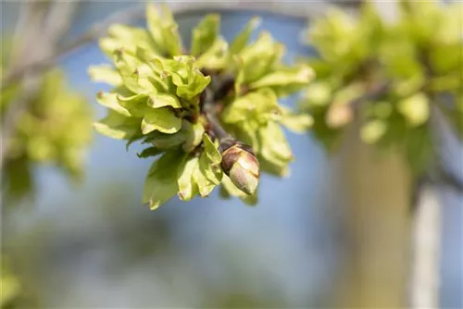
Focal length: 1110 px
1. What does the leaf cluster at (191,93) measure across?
3.2 centimetres
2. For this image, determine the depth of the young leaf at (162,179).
15.2 centimetres
